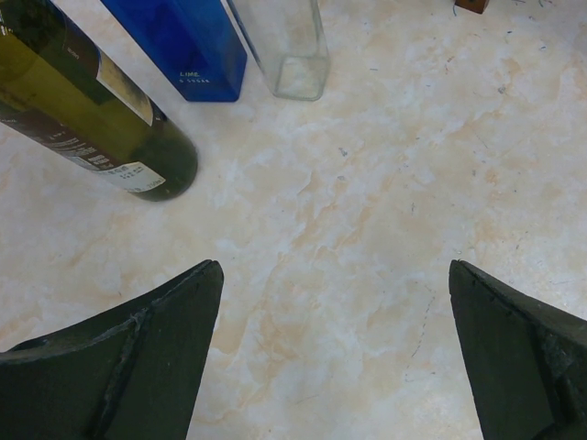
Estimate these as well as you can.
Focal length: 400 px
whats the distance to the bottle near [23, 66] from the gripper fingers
About 20.4 cm
